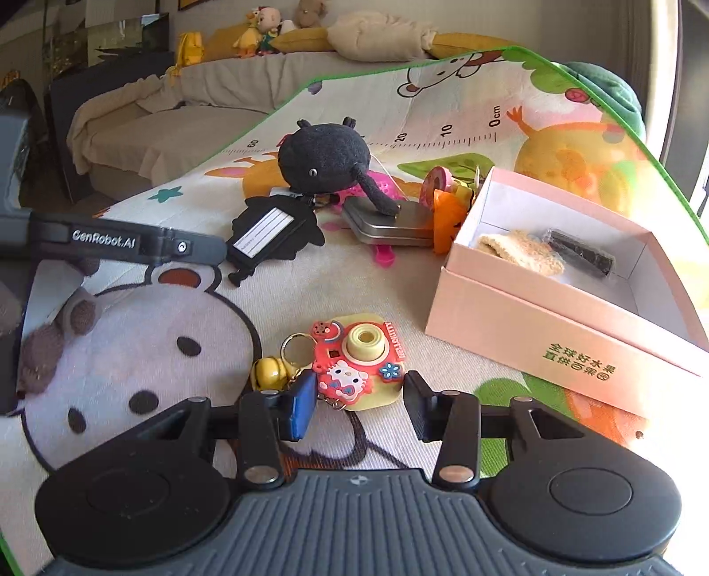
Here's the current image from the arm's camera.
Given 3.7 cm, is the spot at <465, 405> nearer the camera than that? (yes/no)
no
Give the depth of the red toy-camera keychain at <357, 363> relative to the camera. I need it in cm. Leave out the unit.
13.3
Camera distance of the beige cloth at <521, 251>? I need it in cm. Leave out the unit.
26.2
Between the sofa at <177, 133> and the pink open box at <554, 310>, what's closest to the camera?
pink open box
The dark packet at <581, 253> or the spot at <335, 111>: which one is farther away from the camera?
spot at <335, 111>
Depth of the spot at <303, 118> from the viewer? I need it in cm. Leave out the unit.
75.0
